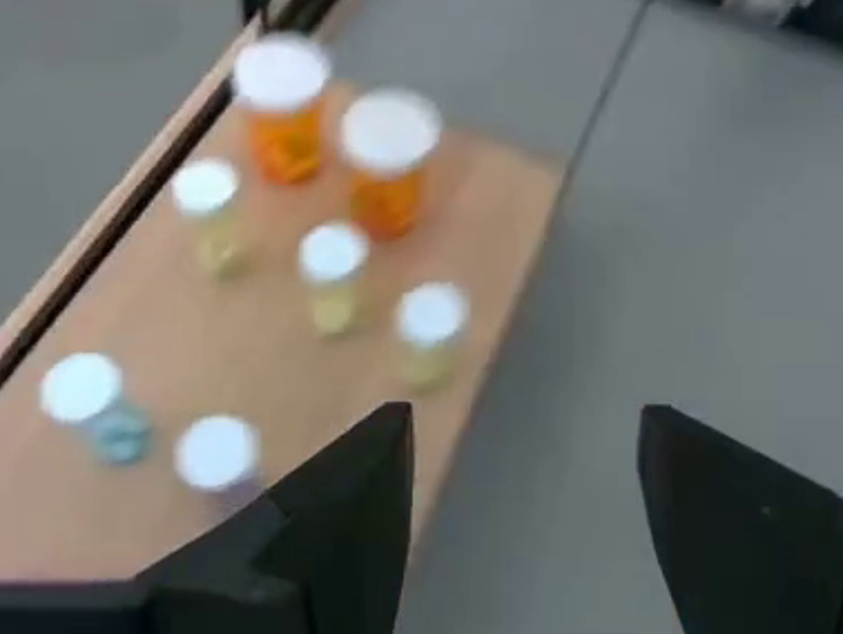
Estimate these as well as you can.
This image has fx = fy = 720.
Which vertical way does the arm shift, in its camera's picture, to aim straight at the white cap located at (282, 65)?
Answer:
up
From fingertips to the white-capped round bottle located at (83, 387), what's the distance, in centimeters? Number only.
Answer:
22.2
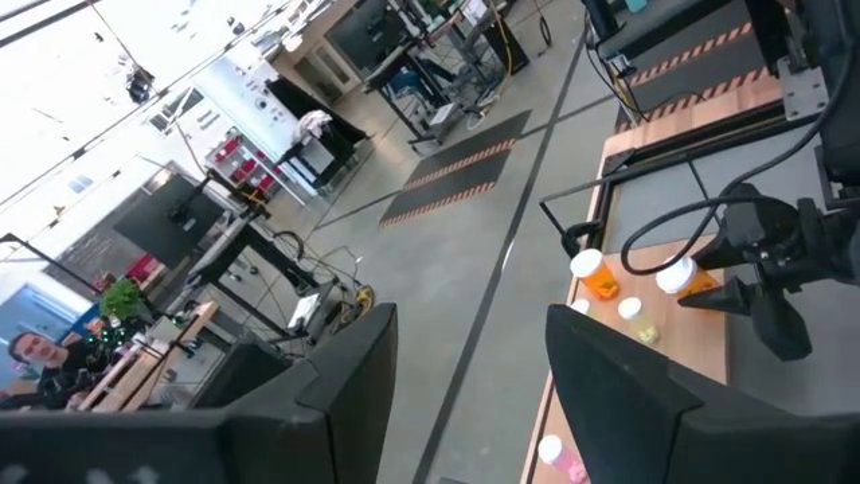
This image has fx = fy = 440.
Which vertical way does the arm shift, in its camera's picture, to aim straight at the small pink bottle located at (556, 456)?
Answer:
down
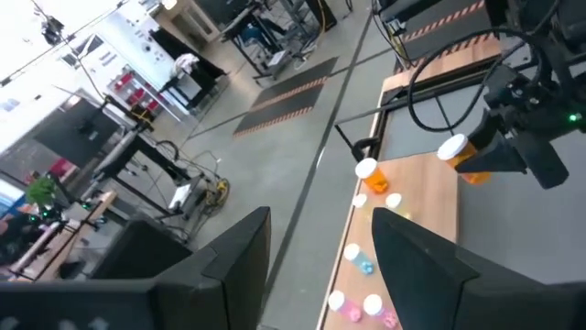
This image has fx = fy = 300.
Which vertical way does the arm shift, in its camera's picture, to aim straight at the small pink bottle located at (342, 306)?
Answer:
down
